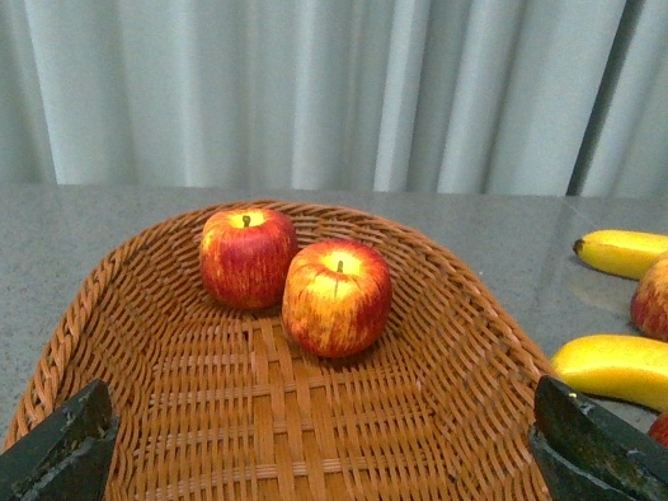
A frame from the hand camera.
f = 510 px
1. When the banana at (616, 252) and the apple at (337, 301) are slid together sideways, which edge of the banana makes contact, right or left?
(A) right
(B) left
B
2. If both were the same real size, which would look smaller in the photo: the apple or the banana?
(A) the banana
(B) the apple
A
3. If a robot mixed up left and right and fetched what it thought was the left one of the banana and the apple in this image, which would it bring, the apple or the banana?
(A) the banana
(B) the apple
A
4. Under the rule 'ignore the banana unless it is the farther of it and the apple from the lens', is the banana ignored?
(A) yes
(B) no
B
